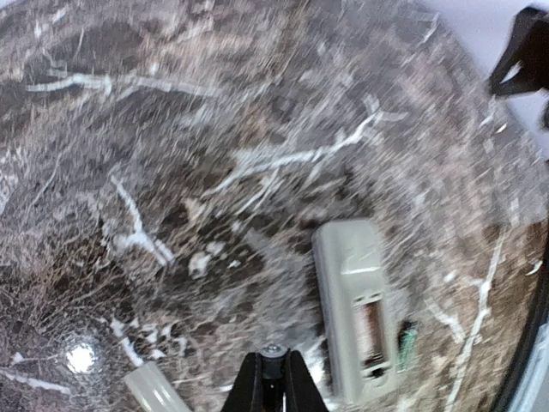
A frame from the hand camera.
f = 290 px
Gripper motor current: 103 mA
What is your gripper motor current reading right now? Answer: My gripper motor current is 103 mA.
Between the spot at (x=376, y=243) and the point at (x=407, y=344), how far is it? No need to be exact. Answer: Around 0.09 m
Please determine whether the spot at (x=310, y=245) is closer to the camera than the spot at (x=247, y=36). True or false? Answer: True
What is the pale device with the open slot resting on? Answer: A marble-patterned surface
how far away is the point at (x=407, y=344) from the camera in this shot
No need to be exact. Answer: Around 0.20 m
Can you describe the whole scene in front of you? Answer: I see a brown and grey marble-patterned surface with white veins. A pale, elongated device with an open slot lies on it, with a small dark green object beside it and part of another pale object at the bottom edge. My dark gripper shows at the bottom, and a blurry black object is at the upper right.
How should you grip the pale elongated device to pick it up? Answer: Gently across its narrow sides
